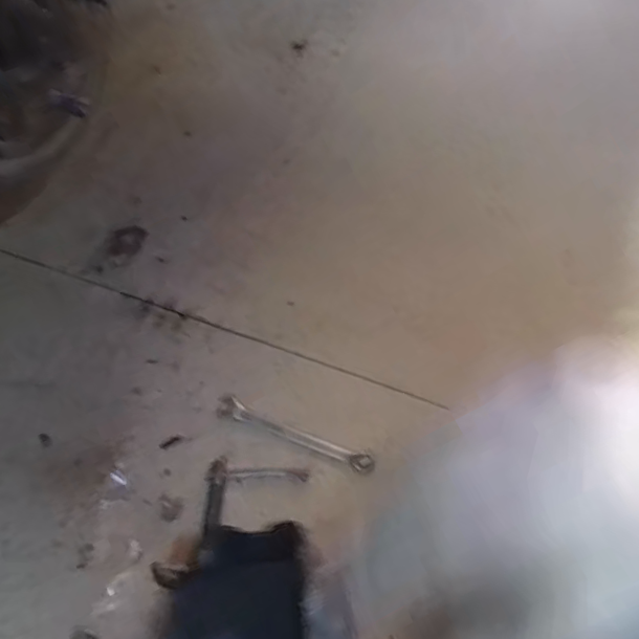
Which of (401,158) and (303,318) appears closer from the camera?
(303,318)

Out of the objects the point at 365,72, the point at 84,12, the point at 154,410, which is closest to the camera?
the point at 84,12

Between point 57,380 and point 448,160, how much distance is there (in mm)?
575

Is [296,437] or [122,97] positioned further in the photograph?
[122,97]

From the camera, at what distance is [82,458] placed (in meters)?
0.66

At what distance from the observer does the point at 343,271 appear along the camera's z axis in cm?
74.5

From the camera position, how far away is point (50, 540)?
24.97 inches

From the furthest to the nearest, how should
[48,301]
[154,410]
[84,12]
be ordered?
[48,301]
[154,410]
[84,12]

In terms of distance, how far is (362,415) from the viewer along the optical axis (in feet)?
2.17

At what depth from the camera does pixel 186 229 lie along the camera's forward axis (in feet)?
2.55

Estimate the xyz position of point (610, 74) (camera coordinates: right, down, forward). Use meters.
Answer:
(0.410, -0.345, 0.832)

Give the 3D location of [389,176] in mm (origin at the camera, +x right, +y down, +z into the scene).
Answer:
(95, -194, 801)

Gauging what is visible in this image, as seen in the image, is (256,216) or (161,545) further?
(256,216)

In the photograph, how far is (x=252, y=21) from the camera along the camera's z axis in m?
0.91

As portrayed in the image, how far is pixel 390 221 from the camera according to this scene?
0.78 metres

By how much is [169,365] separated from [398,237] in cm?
33.2

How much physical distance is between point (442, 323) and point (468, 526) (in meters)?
0.57

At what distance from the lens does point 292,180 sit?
80.1 cm

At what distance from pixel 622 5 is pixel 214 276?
0.73 m

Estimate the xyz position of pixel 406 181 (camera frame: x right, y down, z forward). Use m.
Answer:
(0.118, -0.186, 0.798)

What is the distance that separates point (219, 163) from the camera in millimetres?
819

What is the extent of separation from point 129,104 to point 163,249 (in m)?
0.25

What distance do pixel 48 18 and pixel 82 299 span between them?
0.47m
